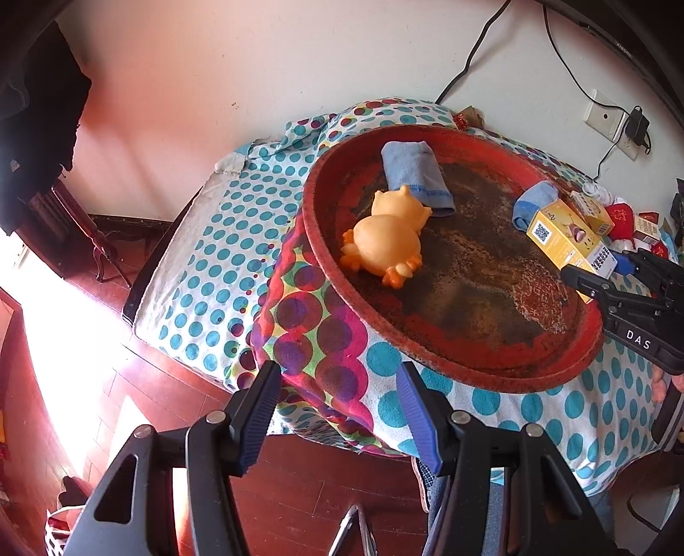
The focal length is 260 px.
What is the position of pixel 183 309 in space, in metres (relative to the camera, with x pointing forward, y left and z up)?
(0.362, 0.242, -0.021)

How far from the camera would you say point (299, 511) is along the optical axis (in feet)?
1.791

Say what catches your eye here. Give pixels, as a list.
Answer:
- box (564, 240)
- round red tray (492, 372)

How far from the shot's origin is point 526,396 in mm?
151

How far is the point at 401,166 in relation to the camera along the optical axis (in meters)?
0.226

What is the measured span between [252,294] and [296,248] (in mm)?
179

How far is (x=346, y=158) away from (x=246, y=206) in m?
0.282

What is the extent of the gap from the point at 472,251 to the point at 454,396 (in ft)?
0.435

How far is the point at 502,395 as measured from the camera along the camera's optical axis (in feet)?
0.504

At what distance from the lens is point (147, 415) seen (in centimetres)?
66.9

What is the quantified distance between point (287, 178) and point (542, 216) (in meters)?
0.475

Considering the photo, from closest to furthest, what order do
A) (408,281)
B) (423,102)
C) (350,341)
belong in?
(350,341) < (408,281) < (423,102)

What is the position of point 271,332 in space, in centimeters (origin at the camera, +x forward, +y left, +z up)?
(18.6, 4.8, -2.6)

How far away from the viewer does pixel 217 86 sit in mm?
415

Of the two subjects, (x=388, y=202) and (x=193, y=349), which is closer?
(x=388, y=202)

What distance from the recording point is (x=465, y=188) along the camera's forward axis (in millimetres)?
264

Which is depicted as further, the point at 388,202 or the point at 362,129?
the point at 362,129

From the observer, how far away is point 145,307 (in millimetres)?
364
